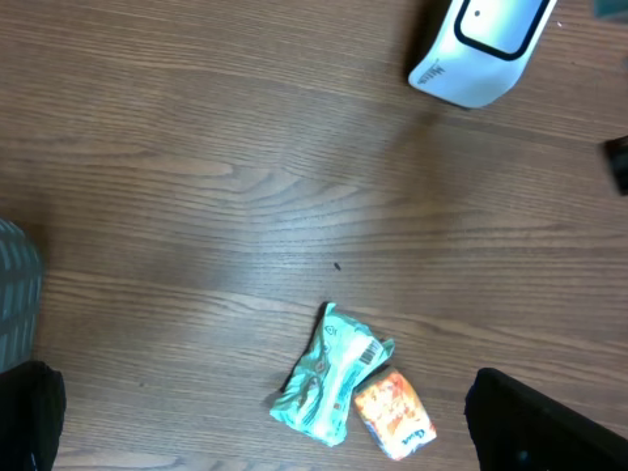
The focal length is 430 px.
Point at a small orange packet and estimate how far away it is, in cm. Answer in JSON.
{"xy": [387, 404], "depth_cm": 40.2}
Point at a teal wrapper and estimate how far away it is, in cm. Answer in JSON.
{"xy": [347, 352], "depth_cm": 39.6}
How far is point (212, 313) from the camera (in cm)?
40.8
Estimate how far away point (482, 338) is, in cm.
44.5
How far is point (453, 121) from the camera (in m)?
0.443
